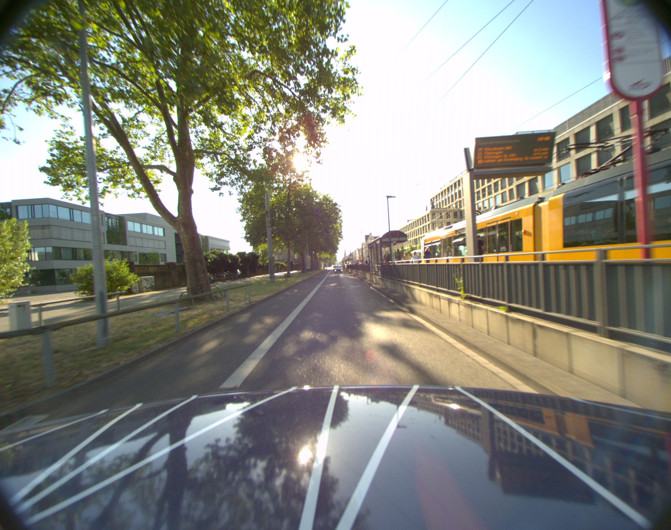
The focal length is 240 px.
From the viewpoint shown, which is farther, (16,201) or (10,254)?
(16,201)

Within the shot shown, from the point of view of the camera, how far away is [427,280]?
743 centimetres

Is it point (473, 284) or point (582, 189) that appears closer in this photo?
point (473, 284)

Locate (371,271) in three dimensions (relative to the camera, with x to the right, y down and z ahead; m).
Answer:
(3.18, 0.36, 21.37)

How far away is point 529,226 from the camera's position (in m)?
8.99

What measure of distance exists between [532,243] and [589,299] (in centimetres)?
790

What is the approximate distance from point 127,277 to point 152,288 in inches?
148

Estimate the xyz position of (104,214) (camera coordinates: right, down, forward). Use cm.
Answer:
(-5038, -1159, 5120)

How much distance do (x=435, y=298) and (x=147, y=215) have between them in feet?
285

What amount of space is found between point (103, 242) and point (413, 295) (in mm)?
67917

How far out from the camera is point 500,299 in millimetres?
4089

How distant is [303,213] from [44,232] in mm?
49942

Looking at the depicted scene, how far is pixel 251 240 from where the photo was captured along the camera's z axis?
88.4ft

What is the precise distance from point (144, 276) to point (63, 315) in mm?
9446

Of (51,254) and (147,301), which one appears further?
(51,254)

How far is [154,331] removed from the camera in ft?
20.5

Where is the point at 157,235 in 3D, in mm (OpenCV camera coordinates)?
(-50309, -9113, 65874)

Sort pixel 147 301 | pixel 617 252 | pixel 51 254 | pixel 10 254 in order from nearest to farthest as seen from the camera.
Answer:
1. pixel 617 252
2. pixel 147 301
3. pixel 10 254
4. pixel 51 254

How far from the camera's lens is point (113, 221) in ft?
175

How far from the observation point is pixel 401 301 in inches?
368

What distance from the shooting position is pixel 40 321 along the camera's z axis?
23.2ft

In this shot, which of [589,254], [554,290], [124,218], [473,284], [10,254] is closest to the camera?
[554,290]

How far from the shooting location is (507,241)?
10.1 m
